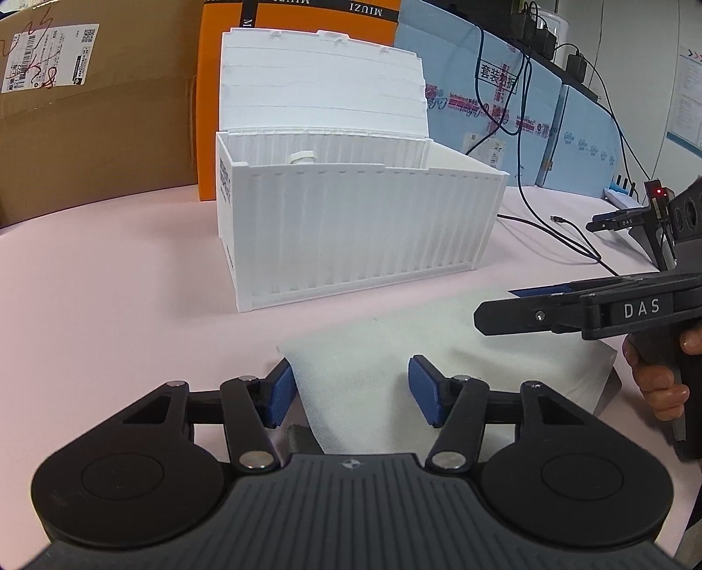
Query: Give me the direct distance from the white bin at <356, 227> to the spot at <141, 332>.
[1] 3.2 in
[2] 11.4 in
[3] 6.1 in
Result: 3
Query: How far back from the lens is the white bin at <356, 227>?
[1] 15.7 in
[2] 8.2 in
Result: 2
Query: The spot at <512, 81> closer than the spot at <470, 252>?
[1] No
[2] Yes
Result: 1
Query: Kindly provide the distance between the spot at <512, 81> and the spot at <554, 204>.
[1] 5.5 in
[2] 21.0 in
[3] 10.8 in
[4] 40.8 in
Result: 3
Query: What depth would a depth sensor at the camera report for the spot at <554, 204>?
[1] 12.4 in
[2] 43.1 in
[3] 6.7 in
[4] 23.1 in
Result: 4
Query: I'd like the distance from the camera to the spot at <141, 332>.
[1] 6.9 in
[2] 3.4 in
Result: 1
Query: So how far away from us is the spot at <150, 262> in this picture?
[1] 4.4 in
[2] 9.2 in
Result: 2
